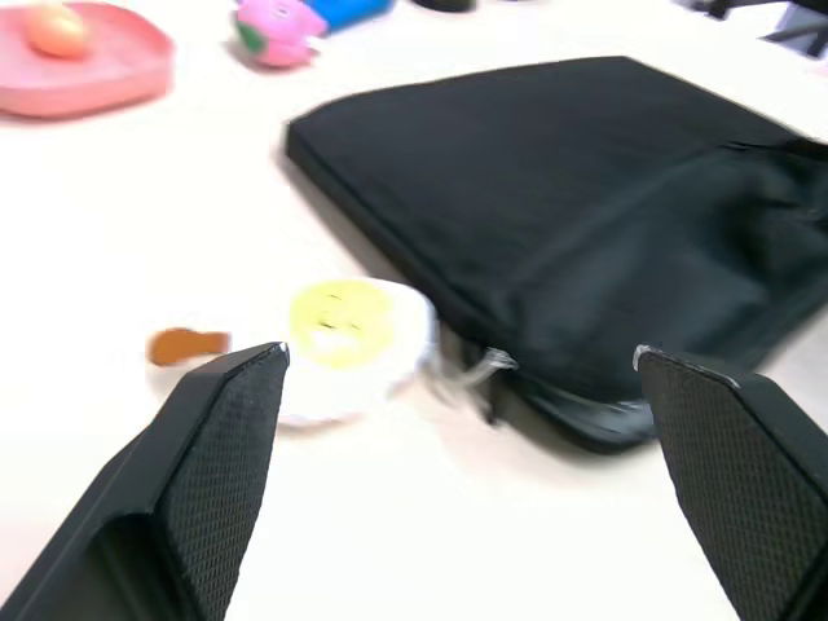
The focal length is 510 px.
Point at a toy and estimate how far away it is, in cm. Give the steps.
Pixel: (277, 29)
Edge pixels: (239, 33), (321, 33)
Size in the image = 321 - 239 = 82 px
Physical size ≈ 7.1 cm
Depth = focal length × physical size / size in the image = 510 × 7.1 / 82 = 44.2 cm
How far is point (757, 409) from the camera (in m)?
0.070
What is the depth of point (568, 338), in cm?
23.5
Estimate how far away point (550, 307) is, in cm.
24.6
